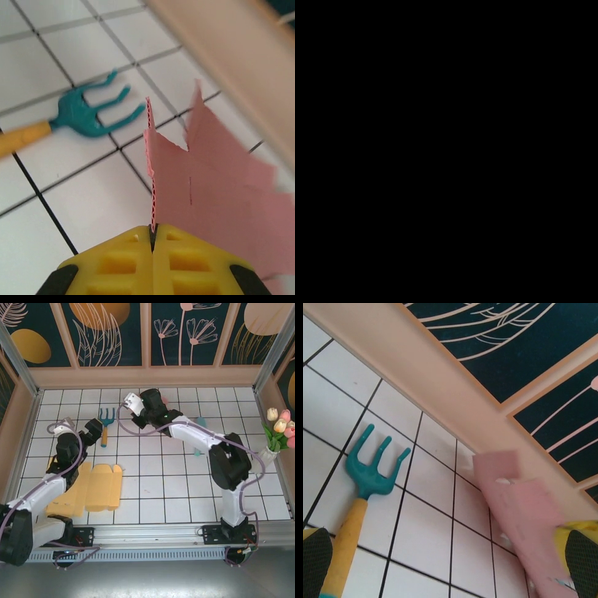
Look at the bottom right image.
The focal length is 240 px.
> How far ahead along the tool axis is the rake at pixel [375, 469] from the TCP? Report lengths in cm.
roughly 20.8 centimeters
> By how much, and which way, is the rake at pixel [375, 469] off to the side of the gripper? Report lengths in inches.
3.7 inches left
